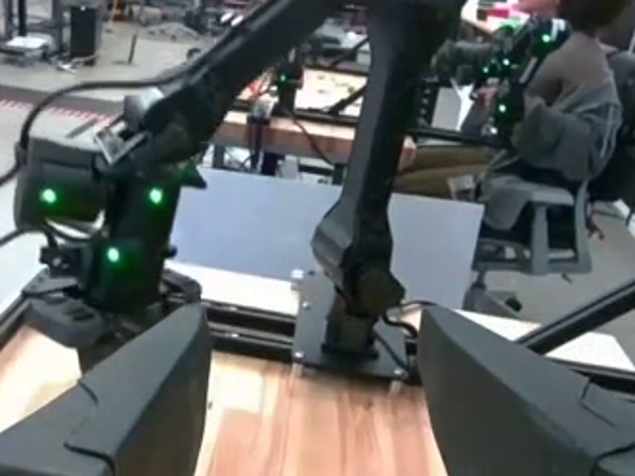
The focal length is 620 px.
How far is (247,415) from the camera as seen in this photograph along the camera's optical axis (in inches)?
23.74

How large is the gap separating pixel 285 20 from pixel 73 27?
5596 mm

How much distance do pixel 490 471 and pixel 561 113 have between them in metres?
1.891

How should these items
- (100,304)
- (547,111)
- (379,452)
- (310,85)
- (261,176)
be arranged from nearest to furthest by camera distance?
1. (100,304)
2. (379,452)
3. (261,176)
4. (547,111)
5. (310,85)

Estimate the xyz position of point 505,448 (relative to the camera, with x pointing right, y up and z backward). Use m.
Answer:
(0.023, -0.026, -0.079)

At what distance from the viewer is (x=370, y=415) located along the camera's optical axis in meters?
0.635

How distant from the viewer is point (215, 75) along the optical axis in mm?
482

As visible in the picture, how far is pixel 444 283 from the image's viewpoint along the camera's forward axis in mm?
1706

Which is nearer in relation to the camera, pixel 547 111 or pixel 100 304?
pixel 100 304

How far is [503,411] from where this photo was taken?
0.079 meters

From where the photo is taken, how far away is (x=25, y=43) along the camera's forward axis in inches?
212.51

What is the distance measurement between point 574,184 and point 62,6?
4925mm

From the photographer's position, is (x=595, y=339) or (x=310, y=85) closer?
(x=595, y=339)

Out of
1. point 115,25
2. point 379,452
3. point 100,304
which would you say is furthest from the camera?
point 115,25

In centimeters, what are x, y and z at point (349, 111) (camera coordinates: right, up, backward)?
(8.8, 37.1, -183.0)

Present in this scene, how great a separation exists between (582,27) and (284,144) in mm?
949

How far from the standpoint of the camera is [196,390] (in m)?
0.090

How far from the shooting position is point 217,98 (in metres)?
0.483

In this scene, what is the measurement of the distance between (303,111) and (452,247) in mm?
566

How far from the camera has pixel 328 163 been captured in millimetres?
1685

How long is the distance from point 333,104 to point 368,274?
1.281 metres

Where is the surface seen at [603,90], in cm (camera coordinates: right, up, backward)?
(80.5, 41.8, -181.3)

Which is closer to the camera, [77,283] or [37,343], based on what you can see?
[77,283]
